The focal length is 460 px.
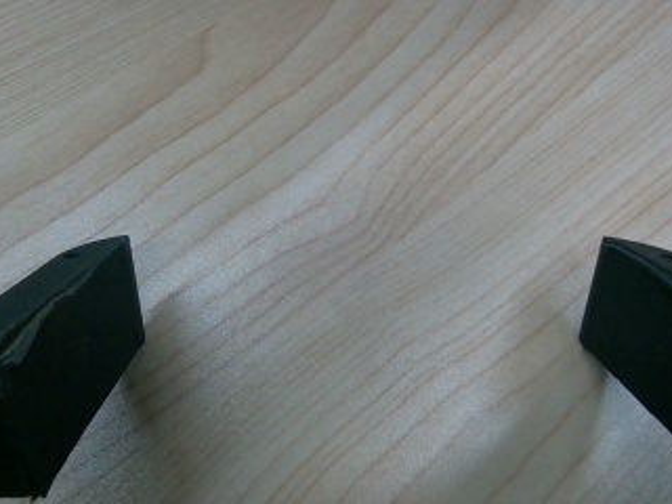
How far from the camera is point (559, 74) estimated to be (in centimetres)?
11.6

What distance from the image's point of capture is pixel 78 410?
0.065m

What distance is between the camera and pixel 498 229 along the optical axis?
98 mm

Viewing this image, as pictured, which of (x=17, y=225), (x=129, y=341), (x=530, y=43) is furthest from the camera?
(x=530, y=43)

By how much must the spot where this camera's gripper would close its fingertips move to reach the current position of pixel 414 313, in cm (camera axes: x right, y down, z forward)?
(0.8, 1.0, -2.2)

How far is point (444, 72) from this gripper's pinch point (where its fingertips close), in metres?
0.052

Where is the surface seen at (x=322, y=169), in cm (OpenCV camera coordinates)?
(-0.3, -1.9, 10.2)

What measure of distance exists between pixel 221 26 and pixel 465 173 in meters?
0.075

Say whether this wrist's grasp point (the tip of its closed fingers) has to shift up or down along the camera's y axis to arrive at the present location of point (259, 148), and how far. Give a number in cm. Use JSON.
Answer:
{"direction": "up", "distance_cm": 2.6}

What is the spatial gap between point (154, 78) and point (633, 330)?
115 mm

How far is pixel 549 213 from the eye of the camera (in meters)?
0.100

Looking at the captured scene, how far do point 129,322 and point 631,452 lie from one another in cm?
8.9

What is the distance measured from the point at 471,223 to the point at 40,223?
3.62 inches

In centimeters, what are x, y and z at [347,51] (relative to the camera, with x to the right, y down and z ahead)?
(0.3, -5.2, 11.7)

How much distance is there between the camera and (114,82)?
0.111 m

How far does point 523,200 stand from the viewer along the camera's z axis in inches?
3.97

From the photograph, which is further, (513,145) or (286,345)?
(513,145)

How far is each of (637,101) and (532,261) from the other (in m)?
0.055

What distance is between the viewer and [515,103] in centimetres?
11.2

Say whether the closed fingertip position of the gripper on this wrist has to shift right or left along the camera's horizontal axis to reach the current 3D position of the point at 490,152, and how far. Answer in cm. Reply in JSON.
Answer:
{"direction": "right", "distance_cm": 2.9}

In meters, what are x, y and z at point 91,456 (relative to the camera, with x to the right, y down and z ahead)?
(-0.042, 0.036, 0.077)

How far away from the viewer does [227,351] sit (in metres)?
0.085

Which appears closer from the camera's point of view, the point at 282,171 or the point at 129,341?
the point at 129,341

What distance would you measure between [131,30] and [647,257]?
128 mm

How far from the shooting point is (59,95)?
0.358 feet

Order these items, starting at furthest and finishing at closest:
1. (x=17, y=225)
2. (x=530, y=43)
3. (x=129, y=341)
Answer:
1. (x=530, y=43)
2. (x=17, y=225)
3. (x=129, y=341)

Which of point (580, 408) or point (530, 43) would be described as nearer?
point (580, 408)
